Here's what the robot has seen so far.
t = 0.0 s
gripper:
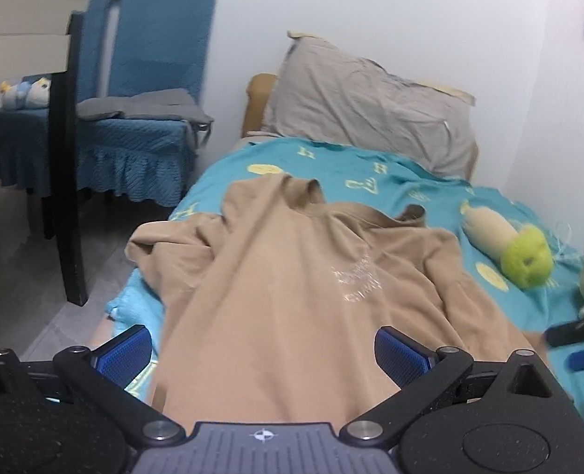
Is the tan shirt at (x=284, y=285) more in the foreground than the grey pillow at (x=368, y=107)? yes
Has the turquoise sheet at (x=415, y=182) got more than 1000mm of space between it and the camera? no
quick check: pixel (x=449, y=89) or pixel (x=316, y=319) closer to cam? Pixel (x=316, y=319), it seems.
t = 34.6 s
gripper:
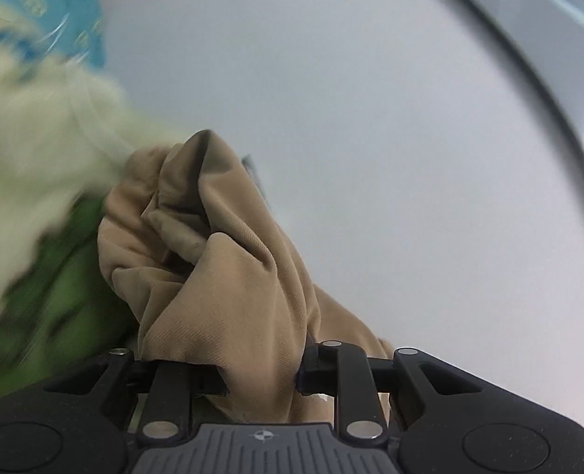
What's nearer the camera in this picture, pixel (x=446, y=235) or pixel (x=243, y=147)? Pixel (x=446, y=235) is closest.
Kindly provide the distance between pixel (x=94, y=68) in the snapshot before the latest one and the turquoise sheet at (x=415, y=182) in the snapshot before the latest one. It's about 1208mm.
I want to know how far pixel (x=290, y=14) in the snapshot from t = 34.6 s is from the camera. Close to 623mm.
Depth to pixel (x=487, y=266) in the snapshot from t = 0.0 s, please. Approximately 510mm.
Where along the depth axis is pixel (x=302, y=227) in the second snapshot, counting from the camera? 538mm, roughly.
